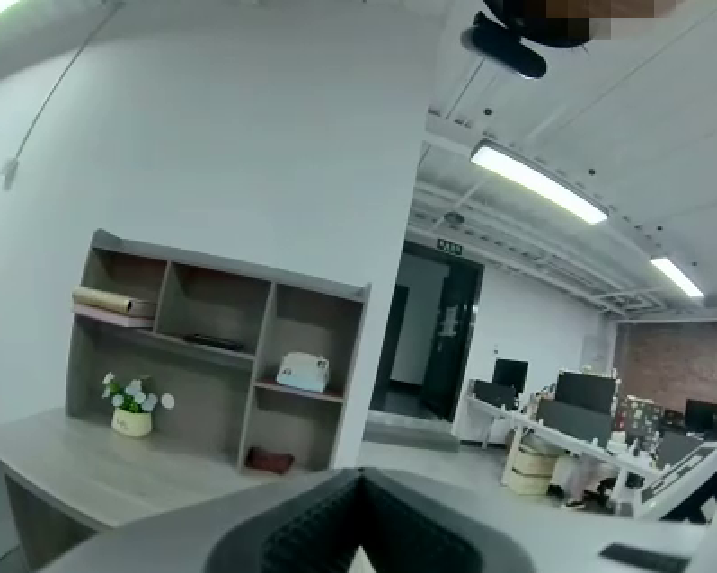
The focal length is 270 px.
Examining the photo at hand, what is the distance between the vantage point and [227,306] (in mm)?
766

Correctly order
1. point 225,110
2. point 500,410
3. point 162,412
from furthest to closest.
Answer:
1. point 500,410
2. point 225,110
3. point 162,412

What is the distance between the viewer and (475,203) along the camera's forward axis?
272.2 centimetres

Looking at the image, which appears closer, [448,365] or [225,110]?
[225,110]

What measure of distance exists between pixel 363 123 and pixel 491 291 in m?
3.509

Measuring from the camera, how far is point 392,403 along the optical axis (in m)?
3.665

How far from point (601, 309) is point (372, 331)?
17.754 ft

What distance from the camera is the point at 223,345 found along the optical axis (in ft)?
2.134

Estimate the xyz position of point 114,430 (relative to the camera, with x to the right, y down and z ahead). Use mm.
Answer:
(-741, 393, 567)

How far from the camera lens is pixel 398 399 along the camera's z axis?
3717mm

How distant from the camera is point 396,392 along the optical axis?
3.775 m

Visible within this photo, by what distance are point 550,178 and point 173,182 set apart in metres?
2.070

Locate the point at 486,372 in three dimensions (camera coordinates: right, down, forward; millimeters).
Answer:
(1851, 1190, 3546)

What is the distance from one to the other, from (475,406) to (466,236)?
2.363 metres

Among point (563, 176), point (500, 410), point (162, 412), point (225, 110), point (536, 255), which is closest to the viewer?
point (162, 412)

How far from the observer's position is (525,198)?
2563 millimetres

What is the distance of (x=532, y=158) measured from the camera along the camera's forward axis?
2.058m

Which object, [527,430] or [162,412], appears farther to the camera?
[527,430]

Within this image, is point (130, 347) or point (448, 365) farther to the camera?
point (448, 365)

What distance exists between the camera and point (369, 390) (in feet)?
2.576

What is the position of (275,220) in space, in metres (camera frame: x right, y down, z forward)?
(-0.257, -0.214, 0.842)

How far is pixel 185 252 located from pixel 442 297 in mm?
3728

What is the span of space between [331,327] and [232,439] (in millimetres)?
461
